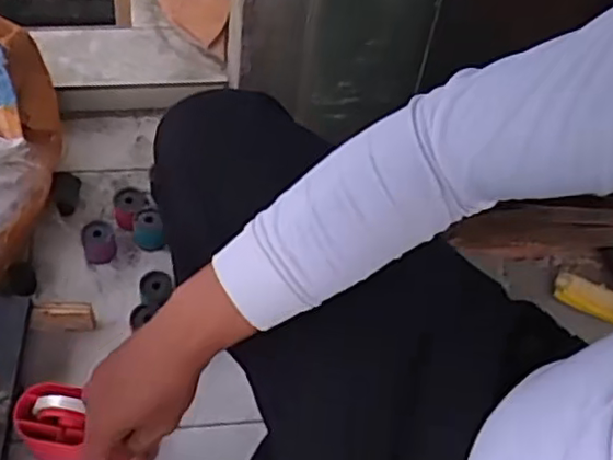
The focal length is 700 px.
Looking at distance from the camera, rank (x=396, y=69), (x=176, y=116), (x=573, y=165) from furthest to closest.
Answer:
(x=396, y=69) → (x=176, y=116) → (x=573, y=165)

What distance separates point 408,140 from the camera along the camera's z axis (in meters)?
0.504

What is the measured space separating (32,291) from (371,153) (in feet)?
1.983

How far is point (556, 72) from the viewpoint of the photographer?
0.402m

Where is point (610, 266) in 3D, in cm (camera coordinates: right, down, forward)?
(43.6, 5.0, 105.4)

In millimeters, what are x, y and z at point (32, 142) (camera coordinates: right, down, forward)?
(-369, -117, 918)

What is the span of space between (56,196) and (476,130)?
0.715 m

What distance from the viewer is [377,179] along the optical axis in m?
0.509

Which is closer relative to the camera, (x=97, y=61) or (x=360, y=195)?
(x=360, y=195)

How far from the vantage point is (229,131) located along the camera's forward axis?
2.196ft

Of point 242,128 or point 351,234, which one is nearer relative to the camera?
point 351,234

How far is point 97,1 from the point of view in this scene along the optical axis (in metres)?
2.295

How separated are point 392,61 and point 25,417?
0.587m

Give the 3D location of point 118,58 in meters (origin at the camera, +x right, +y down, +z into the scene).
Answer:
(-0.306, -0.279, 1.110)

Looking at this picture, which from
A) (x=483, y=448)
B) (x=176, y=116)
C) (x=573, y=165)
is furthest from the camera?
(x=176, y=116)

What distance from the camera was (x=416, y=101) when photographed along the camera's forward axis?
51.9 centimetres

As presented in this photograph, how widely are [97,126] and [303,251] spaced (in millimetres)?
676

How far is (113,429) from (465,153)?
13.99 inches

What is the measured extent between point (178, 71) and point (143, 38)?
0.316 ft

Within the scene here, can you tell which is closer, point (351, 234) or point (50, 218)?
point (351, 234)

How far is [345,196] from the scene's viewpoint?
51.6 cm

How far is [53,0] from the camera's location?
7.420ft

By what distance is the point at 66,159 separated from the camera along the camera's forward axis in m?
1.032
